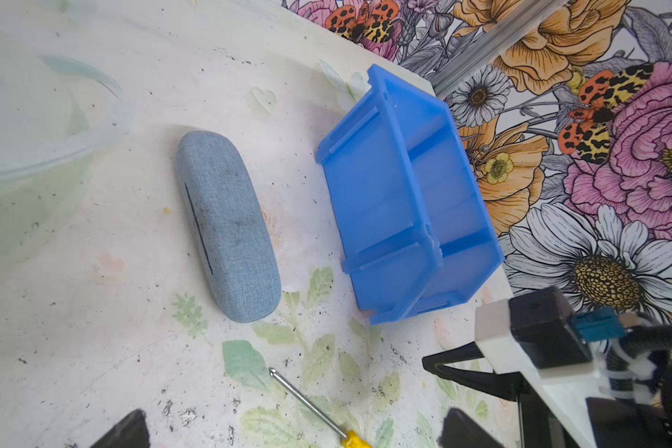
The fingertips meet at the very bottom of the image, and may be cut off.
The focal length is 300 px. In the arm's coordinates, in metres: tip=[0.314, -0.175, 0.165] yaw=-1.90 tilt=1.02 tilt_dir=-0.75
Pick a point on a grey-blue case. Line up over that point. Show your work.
Grey-blue case: pixel (220, 197)
Going straight down, the gripper lands at: (174, 417)
Offset right in the picture ≈ 0.002 m
Offset up in the picture ≈ 0.148 m
Picture right, in the arm's axes = (cos(yaw), sin(yaw)) = (cos(-1.90), sin(-1.90)) = (-0.323, -0.946)
Picture up, in the arm's axes = (-sin(yaw), cos(yaw)) = (0.946, -0.323)
Move = offset right × picture right + offset up × picture up = 0.002 × (-0.323, -0.946) + 0.148 × (0.946, -0.323) = (0.139, -0.050) m
Target = tip + move = (0.314, -0.175) + (0.139, -0.050) = (0.453, -0.225) m
Length of the move = √(0.139² + (-0.050)²) = 0.148 m
Lined up already (within 0.02 m)? 0.148 ≥ 0.02, so no
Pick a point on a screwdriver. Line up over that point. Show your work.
Screwdriver: pixel (357, 447)
Going straight down, the gripper lands at: (174, 417)
Offset right in the picture ≈ 0.161 m
Offset up in the picture ≈ -0.028 m
Picture right, in the arm's axes = (cos(yaw), sin(yaw)) = (cos(-1.90), sin(-1.90)) = (-0.323, -0.946)
Picture up, in the arm's axes = (-sin(yaw), cos(yaw)) = (0.946, -0.323)
Move = offset right × picture right + offset up × picture up = 0.161 × (-0.323, -0.946) + (-0.028) × (0.946, -0.323) = (-0.078, -0.143) m
Target = tip + move = (0.314, -0.175) + (-0.078, -0.143) = (0.236, -0.318) m
Length of the move = √((-0.078)² + (-0.143)²) = 0.163 m
Lined up already (within 0.02 m)? 0.163 ≥ 0.02, so no
